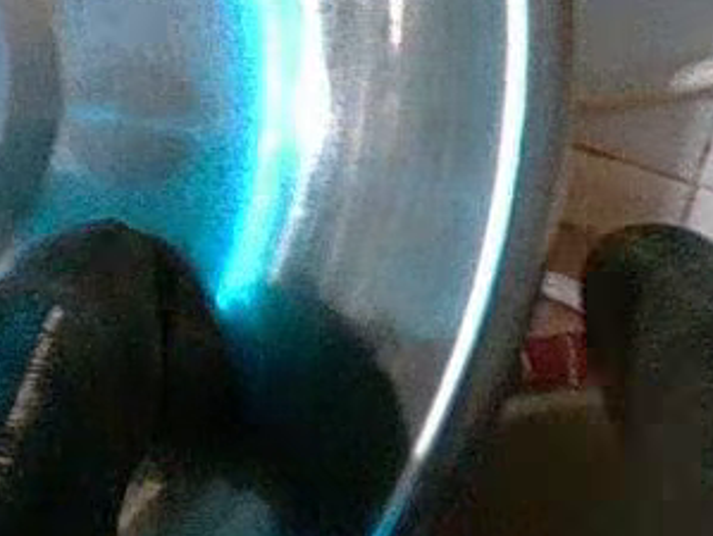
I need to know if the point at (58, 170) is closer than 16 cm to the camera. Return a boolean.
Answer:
true
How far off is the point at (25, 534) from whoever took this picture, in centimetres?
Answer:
Roughly 6.3 cm from the viewpoint.
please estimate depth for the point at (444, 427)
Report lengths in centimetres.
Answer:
Depth: 8.4 cm.
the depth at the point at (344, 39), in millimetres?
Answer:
110 mm or so.
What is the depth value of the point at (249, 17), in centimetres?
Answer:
Roughly 11.5 cm from the viewpoint.
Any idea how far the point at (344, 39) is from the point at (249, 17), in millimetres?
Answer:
Roughly 13 mm in a straight line.
